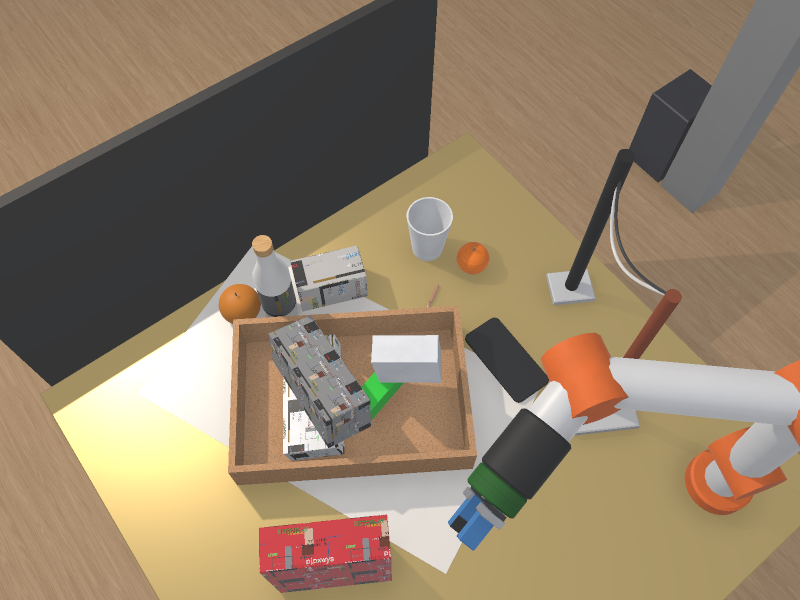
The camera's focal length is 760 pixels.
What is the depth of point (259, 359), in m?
1.31
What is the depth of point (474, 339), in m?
1.33
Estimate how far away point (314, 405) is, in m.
1.13
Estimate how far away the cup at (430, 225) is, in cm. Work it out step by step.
Physical span: about 11.6 cm
Endpoints: (430, 197), (430, 260)
Span in the image = 260 - 197 = 63 px
Distance = focal length * physical span / span in the image = 760 * 11.6 / 63 = 139.9 cm
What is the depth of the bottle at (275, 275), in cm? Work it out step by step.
Physical span: about 5.7 cm
Endpoints: (254, 281), (289, 272)
Span in the image = sqrt((289 - 254)^2 + (281 - 272)^2) = 36 px
Distance = focal length * physical span / span in the image = 760 * 5.7 / 36 = 120.3 cm
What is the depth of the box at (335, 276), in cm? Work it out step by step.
Physical span: about 11.9 cm
Endpoints: (296, 286), (363, 270)
Span in the image = sqrt((363 - 296)^2 + (286 - 270)^2) = 69 px
Distance = focal length * physical span / span in the image = 760 * 11.9 / 69 = 131.1 cm
